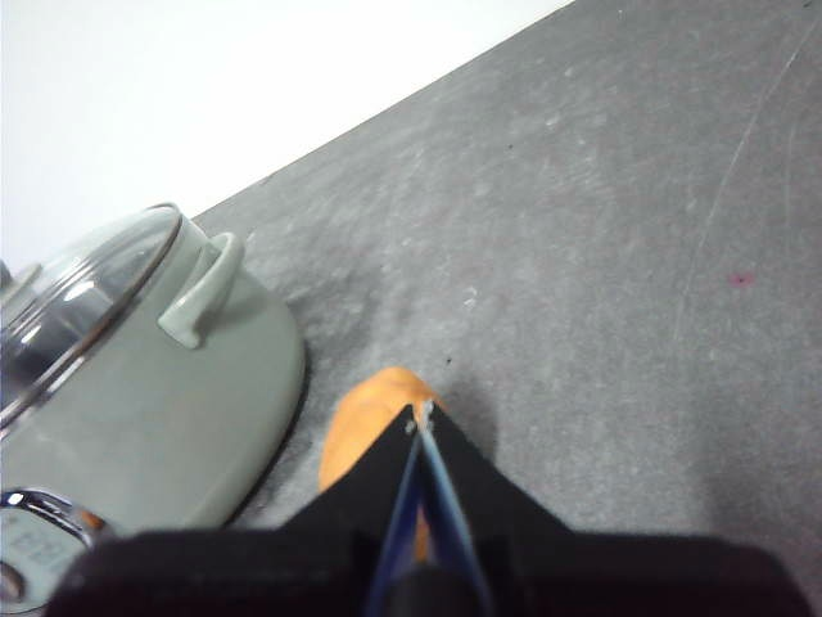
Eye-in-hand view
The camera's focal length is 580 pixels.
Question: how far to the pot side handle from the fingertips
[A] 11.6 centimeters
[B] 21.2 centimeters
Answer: [B]

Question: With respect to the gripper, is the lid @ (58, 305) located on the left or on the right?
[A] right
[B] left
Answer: [B]

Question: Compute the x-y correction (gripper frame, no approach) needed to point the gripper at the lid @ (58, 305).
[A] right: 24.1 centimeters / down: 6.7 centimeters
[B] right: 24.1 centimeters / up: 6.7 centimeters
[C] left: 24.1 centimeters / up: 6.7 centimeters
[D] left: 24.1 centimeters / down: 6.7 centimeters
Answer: [D]

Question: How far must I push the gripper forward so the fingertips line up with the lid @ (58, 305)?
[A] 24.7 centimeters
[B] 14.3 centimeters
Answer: [A]

